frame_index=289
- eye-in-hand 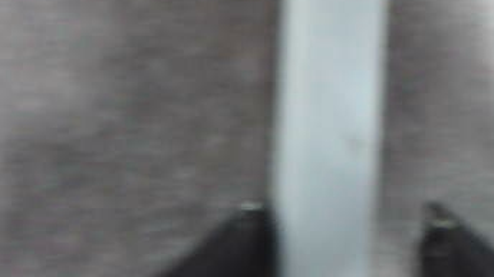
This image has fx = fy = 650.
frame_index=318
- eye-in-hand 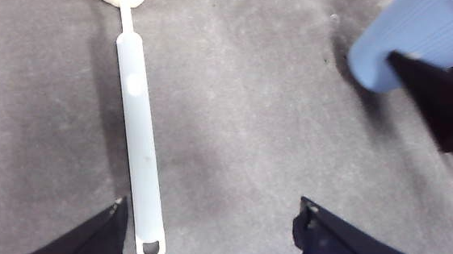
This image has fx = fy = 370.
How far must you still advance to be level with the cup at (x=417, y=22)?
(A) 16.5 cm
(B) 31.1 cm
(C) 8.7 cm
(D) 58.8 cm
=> (A)
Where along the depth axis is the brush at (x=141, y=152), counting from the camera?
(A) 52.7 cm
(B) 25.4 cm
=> (B)
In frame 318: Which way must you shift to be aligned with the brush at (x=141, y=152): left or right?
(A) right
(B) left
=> (B)
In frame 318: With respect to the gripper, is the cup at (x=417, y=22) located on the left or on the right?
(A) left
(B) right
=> (B)
